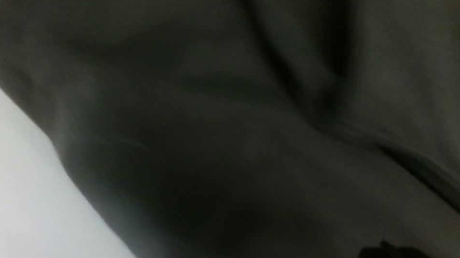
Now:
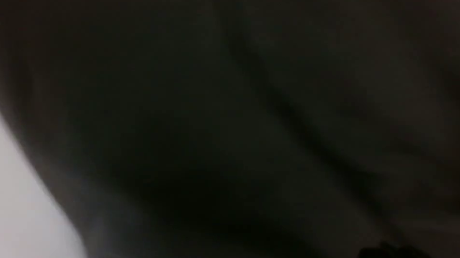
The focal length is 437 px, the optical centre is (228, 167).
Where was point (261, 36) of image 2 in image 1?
out of view
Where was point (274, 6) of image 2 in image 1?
out of view
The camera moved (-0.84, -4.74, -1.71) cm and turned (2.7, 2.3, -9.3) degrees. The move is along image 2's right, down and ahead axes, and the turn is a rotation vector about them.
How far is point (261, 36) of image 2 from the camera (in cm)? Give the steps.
In image 1: out of view, so can't triangulate
Depth by eye: about 19.9 cm
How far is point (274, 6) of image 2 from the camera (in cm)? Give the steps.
In image 1: out of view, so can't triangulate
Depth by eye: about 19.9 cm
